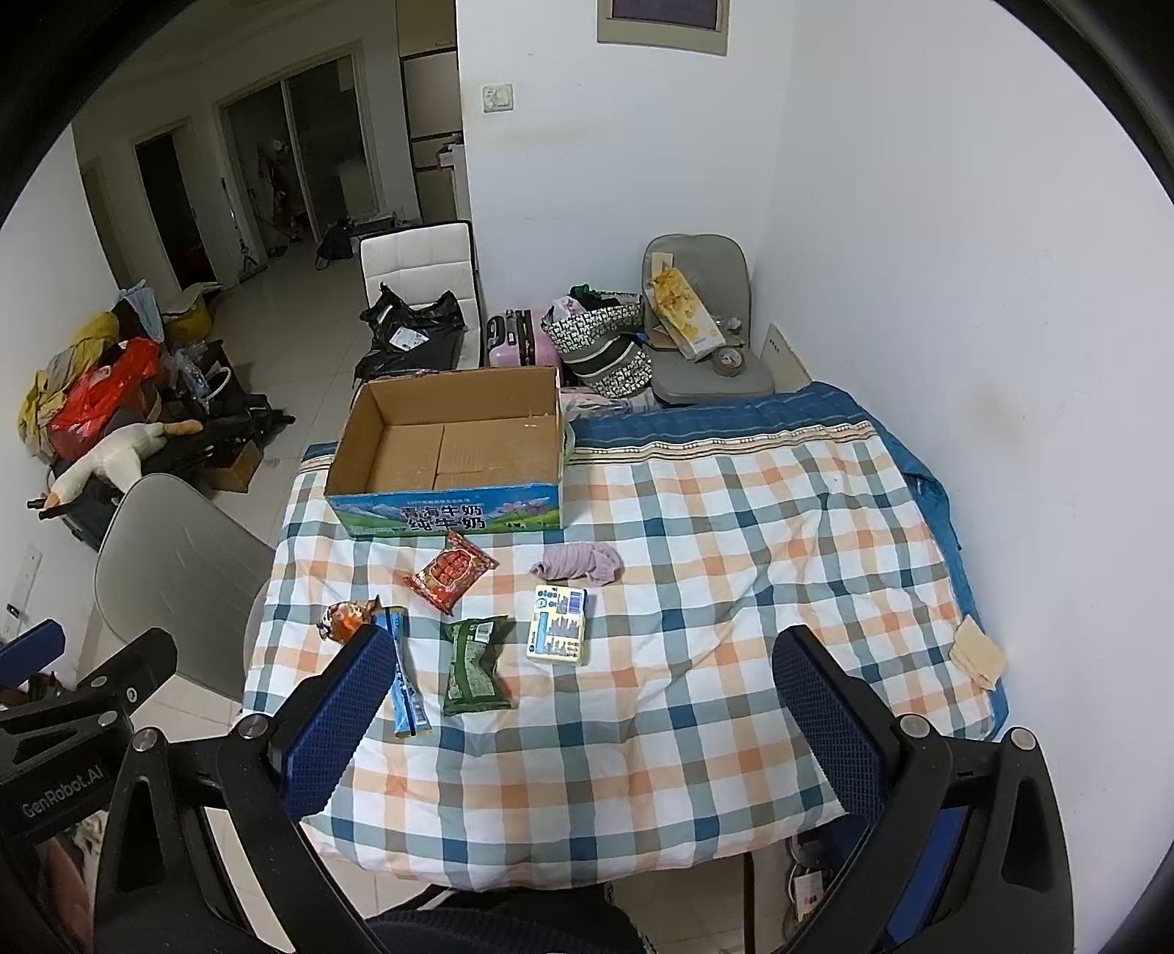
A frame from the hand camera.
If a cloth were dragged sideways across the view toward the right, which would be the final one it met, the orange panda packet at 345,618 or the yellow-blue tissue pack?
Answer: The yellow-blue tissue pack
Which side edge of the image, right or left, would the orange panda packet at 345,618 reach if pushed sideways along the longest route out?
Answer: Right
